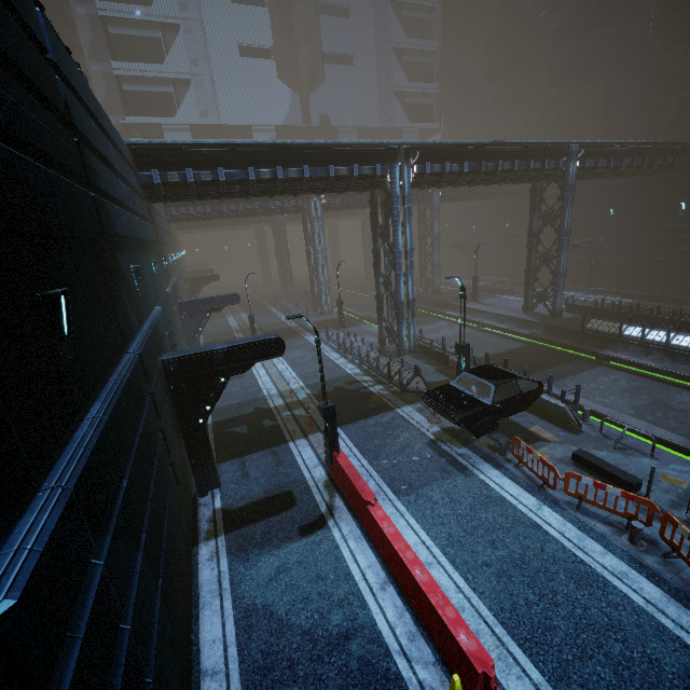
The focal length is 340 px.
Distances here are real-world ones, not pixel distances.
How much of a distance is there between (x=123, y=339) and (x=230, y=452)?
7.92 meters

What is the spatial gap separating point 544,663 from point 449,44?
8231 cm

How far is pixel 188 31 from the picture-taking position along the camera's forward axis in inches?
1775

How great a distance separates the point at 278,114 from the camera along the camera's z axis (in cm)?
5159

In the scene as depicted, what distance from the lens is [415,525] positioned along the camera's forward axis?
9602 millimetres

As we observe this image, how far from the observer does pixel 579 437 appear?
12641mm

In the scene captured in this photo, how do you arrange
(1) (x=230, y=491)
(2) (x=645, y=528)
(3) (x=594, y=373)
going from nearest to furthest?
(2) (x=645, y=528) → (1) (x=230, y=491) → (3) (x=594, y=373)

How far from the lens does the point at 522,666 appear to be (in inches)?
251

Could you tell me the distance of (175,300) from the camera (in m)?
19.5

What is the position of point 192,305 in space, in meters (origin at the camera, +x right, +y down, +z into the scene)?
(-9.32, -2.40, 21.08)

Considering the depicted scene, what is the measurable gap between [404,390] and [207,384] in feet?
32.3

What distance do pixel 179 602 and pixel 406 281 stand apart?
1811cm

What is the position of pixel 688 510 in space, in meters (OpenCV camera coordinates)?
(9.18, 4.43, 9.23)

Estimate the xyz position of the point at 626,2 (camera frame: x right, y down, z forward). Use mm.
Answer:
(33351, -40494, 40812)

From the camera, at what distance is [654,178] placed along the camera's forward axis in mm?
29719

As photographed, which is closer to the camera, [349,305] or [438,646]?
[438,646]

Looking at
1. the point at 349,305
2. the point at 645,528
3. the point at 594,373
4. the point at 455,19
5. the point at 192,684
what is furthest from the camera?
the point at 455,19

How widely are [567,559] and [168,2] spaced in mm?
66054

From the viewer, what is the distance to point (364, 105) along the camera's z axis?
5600cm

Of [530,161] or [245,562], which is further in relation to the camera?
[530,161]

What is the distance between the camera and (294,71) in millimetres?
70188

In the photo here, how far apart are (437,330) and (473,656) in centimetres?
2629

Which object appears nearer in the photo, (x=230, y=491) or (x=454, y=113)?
(x=230, y=491)
